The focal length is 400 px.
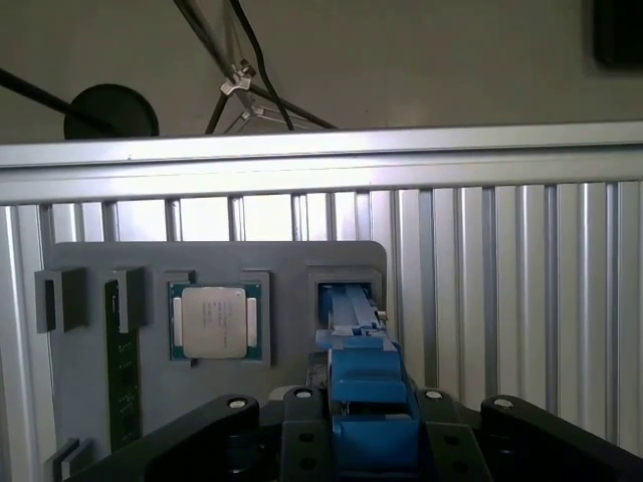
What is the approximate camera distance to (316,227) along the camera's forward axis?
24.8cm

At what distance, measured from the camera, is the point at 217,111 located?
75.0 centimetres

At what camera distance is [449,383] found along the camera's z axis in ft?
0.831

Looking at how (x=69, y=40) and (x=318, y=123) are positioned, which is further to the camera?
(x=69, y=40)

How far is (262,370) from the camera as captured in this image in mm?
242

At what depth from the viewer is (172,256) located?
23.8 cm

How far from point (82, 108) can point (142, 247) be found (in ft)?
3.181

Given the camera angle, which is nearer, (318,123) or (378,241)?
(378,241)

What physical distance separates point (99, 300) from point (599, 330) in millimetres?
313

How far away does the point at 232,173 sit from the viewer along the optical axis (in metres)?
0.245

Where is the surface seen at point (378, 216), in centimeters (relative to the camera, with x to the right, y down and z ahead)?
(3.6, -1.9, 24.9)

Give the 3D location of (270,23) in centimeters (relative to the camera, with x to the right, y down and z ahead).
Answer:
(-13.1, -58.3, 103.1)

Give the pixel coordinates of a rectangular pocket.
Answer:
(326,300)

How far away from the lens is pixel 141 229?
245 millimetres

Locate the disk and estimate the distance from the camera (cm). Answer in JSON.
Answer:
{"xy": [363, 387], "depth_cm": 10.9}

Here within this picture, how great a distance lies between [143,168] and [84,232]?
2.11 inches

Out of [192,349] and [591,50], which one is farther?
[591,50]

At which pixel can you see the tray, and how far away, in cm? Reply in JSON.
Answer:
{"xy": [291, 261], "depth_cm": 24.0}

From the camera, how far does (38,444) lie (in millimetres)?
247

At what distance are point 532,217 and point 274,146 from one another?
0.170m

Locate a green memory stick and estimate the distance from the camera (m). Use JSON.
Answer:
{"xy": [121, 371], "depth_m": 0.225}
